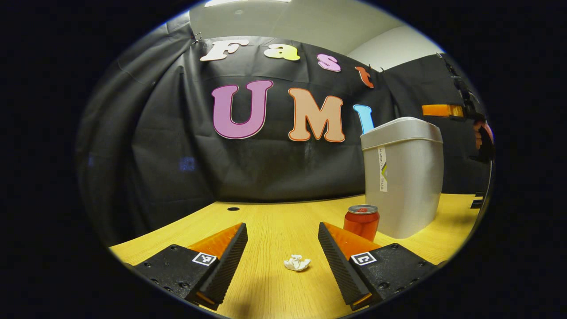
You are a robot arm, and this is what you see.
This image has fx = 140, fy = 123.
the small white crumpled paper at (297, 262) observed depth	6.7in
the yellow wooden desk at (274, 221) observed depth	15.8in
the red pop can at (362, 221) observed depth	7.0in
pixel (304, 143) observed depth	24.5in
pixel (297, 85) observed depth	23.1in
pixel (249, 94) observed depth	21.9in
